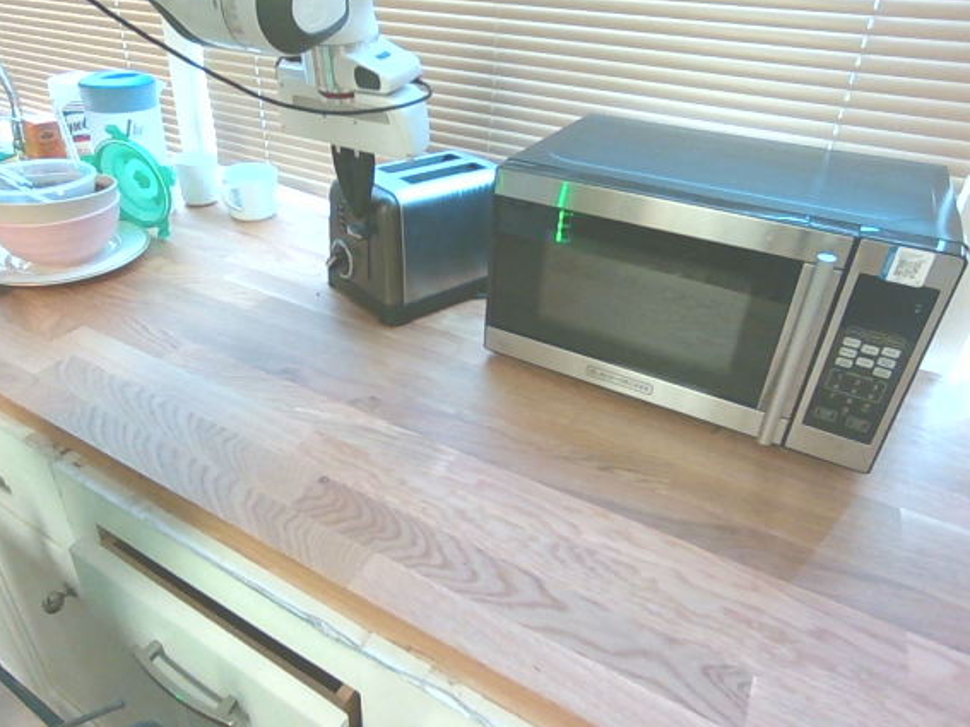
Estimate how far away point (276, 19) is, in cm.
59.4
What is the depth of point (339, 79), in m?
0.706
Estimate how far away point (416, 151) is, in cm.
73.1
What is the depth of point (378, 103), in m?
0.720
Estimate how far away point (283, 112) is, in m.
0.811
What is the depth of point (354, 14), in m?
0.677
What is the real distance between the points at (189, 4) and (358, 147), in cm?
23.0
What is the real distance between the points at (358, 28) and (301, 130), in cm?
16.4
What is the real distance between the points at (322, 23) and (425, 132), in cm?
16.1
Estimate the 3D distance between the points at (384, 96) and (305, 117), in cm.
13.5
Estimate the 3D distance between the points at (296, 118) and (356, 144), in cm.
8.9
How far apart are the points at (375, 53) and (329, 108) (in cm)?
9.6
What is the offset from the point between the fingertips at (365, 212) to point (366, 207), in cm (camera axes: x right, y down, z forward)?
0.4, -0.4, -1.8
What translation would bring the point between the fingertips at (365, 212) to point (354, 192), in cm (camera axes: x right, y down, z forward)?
-1.0, -2.1, -2.6
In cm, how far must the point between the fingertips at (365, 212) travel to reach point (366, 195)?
3.5
